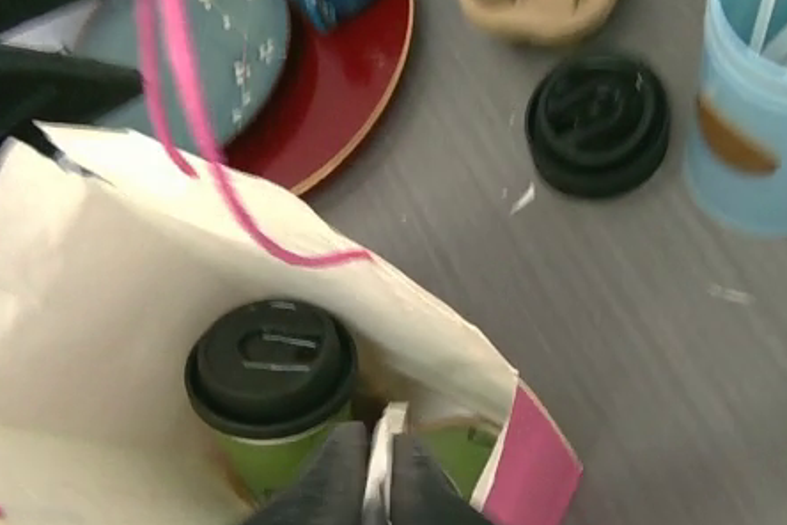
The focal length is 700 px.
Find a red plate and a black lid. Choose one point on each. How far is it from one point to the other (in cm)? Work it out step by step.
Red plate: pixel (339, 80), depth ~ 53.7 cm
Black lid: pixel (599, 119), depth ~ 42.3 cm
Difference across the image ~ 18.1 cm
Depth difference = 53.7 - 42.3 = 11.4 cm
Distance = sqrt(difference across the image**2 + depth difference**2) = sqrt(18.1**2 + 11.4**2) = 21.4 cm
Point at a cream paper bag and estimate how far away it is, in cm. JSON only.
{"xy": [36, 394], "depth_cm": 29.5}
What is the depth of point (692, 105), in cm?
44.8
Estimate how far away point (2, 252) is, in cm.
26.3
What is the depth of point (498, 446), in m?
0.175
